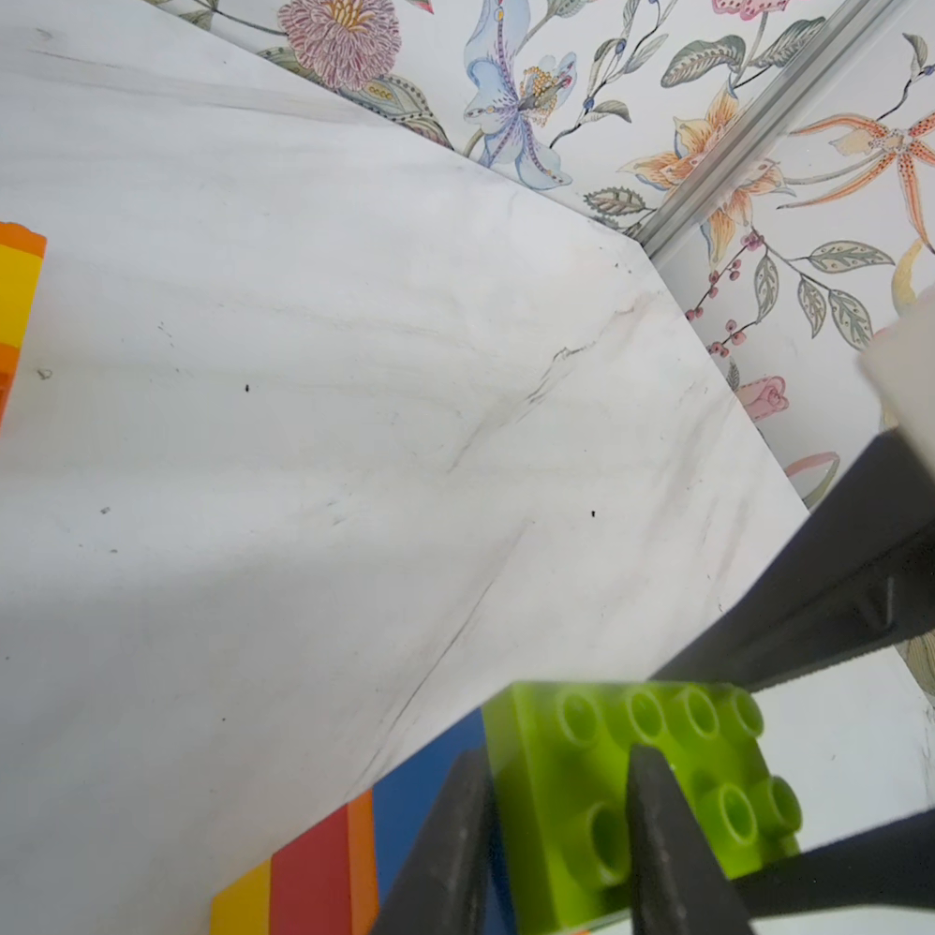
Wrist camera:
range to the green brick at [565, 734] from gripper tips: 0.01m
